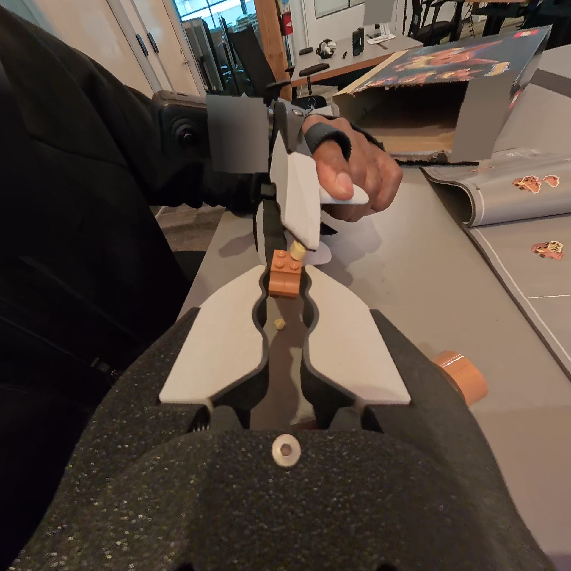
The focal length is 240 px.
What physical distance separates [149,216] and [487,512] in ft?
1.245

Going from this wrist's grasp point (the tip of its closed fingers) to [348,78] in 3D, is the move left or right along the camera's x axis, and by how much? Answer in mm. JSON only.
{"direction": "right", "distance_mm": 399}

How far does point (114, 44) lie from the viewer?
85.24 inches

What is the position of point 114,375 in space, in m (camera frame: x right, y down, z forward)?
(-0.187, 0.098, 0.261)

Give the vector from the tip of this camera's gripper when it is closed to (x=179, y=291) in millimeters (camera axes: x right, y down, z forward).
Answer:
(-162, 19, 221)

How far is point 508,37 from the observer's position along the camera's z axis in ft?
1.380

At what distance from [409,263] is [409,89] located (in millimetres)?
571

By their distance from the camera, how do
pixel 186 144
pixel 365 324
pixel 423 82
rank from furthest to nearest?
pixel 423 82, pixel 186 144, pixel 365 324

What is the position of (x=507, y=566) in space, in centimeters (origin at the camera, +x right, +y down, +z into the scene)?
(3.4, 4.3, 3.7)

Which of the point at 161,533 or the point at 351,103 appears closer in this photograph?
the point at 161,533

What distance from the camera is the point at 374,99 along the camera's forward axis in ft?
1.772

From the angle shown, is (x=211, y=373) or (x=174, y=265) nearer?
(x=211, y=373)

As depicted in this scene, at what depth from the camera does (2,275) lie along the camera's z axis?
0.592 feet

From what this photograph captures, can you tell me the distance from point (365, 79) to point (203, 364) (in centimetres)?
57.8

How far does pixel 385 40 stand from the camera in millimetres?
1601

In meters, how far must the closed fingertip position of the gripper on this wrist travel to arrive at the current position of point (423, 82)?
0.421

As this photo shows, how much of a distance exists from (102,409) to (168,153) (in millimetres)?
194

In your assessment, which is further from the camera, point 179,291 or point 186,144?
point 179,291

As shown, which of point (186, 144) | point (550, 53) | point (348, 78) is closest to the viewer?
point (186, 144)

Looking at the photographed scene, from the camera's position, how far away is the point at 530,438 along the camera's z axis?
14.1cm

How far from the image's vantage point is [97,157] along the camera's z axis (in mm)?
264

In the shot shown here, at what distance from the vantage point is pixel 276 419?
0.180m

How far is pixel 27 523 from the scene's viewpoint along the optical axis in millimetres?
190

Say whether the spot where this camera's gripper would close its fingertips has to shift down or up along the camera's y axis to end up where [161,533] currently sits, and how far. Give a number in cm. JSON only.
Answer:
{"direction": "down", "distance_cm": 5.0}

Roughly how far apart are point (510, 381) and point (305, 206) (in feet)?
0.592

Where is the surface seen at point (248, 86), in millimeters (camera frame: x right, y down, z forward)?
(-342, -1829, 2197)

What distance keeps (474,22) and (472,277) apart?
547.7 centimetres
